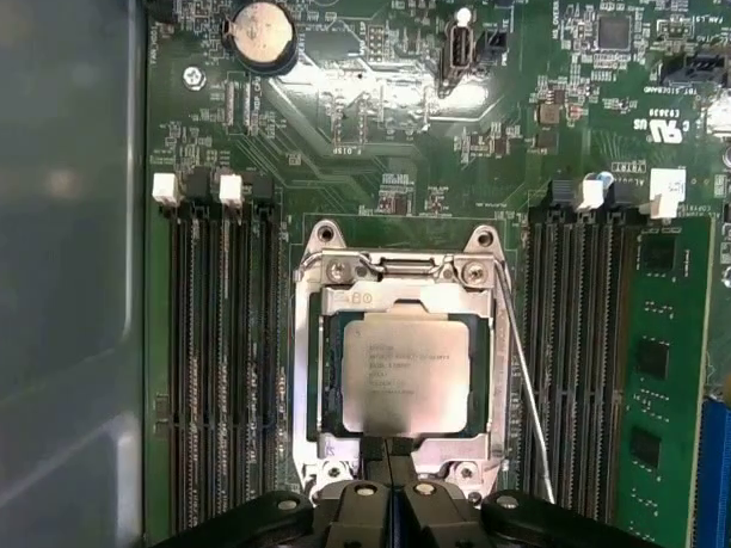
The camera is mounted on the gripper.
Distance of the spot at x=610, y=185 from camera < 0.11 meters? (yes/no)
no
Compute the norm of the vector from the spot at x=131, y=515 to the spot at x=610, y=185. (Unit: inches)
about 7.8 inches
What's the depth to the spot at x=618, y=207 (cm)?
about 15.4 centimeters
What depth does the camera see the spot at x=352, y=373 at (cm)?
about 16.0 centimeters
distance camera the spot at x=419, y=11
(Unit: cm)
about 16.4 centimeters
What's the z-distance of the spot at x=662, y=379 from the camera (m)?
about 0.149 meters
